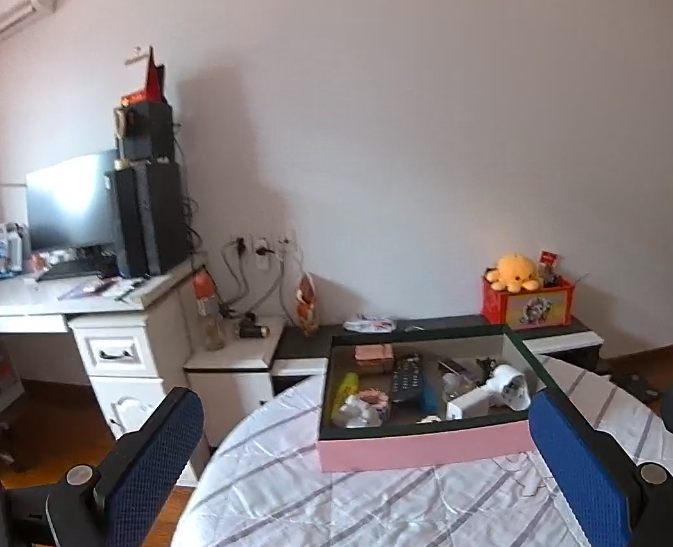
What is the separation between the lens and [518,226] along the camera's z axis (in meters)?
1.456

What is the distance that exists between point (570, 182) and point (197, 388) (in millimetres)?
1638

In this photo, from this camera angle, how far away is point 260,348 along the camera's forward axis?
1313 mm

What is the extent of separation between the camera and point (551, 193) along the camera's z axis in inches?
55.75

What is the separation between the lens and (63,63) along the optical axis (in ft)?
4.377

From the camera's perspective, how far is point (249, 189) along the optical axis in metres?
1.457

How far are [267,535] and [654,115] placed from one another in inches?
81.91

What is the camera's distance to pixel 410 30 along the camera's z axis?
1.289 meters

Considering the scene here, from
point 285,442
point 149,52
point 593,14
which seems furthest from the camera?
point 593,14

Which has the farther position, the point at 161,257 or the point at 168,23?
the point at 168,23

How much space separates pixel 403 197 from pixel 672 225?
1.390 metres

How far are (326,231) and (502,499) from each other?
4.100 ft

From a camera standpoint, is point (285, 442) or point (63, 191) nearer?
point (285, 442)

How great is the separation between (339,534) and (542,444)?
0.284 meters

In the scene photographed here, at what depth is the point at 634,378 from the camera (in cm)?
146.0

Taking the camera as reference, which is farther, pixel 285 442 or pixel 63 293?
pixel 63 293

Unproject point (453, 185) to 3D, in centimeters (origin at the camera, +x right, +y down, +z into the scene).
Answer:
(44.2, -33.4, 142.9)

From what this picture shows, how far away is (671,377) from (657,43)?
1689mm

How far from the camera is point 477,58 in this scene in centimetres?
130.3

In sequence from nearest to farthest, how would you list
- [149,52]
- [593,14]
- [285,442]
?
[285,442] < [149,52] < [593,14]

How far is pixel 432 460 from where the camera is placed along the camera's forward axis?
0.378 meters

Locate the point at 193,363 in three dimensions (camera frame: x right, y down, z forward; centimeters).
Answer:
(-48.5, 29.9, 125.0)

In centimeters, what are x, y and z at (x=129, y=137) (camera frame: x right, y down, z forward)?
(-69.4, -45.1, 113.5)
